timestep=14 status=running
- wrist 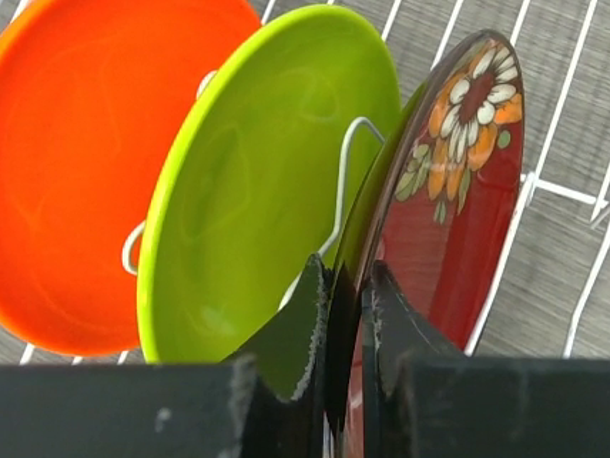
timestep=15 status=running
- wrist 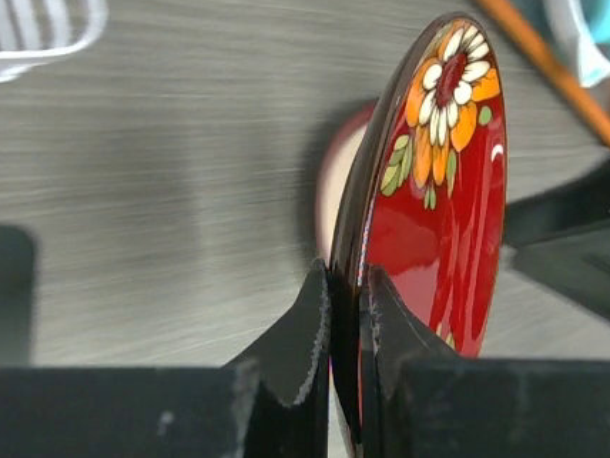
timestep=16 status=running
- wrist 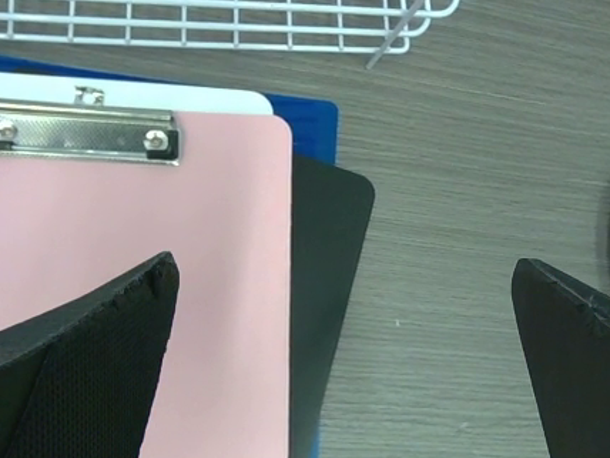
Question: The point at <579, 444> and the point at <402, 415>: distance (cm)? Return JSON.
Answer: {"estimate_cm": 21.6}

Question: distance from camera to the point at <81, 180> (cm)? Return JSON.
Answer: {"estimate_cm": 29.4}

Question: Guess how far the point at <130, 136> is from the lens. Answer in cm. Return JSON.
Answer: {"estimate_cm": 29.9}

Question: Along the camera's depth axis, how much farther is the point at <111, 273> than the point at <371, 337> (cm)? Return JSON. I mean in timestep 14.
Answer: {"estimate_cm": 12.4}

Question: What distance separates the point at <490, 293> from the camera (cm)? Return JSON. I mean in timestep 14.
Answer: {"estimate_cm": 25.1}

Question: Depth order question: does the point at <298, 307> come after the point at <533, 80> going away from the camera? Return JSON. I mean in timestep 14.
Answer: {"estimate": false}

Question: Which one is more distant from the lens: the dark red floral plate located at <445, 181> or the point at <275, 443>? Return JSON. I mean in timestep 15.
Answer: {"estimate": "dark red floral plate located at <445, 181>"}

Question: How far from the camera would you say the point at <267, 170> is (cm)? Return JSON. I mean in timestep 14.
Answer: {"estimate_cm": 17.3}

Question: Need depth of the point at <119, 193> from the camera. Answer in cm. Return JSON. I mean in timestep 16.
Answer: {"estimate_cm": 29.6}

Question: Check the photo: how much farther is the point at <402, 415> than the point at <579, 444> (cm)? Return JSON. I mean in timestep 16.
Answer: {"estimate_cm": 20.7}

